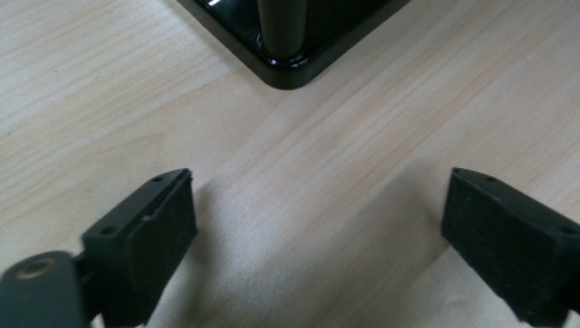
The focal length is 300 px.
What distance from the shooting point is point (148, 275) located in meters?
0.065

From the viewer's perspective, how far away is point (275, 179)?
107mm

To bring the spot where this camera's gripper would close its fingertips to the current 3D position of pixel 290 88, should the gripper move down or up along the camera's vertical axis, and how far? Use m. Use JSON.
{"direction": "up", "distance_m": 0.038}

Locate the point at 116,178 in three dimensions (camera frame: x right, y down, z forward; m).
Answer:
(-0.062, 0.005, 0.106)

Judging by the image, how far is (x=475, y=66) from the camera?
0.406 ft

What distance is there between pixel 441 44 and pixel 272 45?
2.97 inches

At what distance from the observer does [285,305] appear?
9.3 cm

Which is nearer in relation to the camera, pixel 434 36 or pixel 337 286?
pixel 337 286

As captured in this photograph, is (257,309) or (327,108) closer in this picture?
(257,309)

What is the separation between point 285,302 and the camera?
9.4 cm

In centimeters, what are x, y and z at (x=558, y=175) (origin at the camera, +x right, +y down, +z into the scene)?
(9.8, 0.4, 10.8)

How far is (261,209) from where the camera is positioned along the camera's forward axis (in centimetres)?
10.3

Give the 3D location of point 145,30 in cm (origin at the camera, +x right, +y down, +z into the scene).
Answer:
(-6.3, -5.8, 12.8)

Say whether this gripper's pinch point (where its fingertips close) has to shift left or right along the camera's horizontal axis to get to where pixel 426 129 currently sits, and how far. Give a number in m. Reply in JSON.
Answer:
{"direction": "right", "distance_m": 0.043}

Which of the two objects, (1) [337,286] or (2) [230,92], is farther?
(2) [230,92]

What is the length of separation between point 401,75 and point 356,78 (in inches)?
0.74

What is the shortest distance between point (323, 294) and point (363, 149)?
0.053 m

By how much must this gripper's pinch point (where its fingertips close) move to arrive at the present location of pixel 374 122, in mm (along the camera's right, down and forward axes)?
(23, -24, 1)

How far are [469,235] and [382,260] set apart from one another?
0.096 ft

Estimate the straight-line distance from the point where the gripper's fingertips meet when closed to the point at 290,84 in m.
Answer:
0.040

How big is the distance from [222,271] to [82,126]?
0.077 m

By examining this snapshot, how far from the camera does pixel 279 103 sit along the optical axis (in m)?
0.117

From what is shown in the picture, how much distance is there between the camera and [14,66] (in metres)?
0.121

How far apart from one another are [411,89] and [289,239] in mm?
77

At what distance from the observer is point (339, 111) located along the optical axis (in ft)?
0.381
